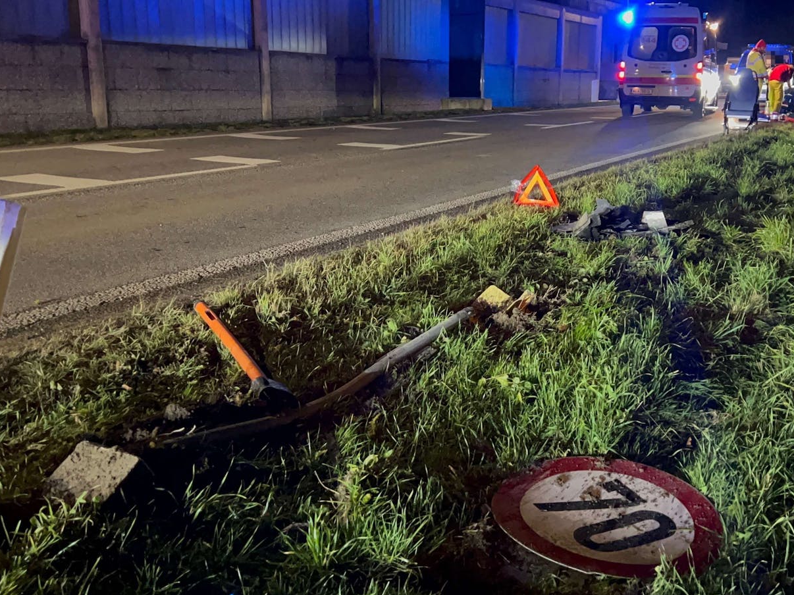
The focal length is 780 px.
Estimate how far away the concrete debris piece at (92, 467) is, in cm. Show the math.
Endpoints: (45, 494), (139, 458)
Physical span ≈ 28.6 cm
Apparent span = √((139 - 45)² + (494 - 458)²) = 101 px
Depth = focal length × physical span / apparent span = 780 × 28.6 / 101 = 220.9 cm
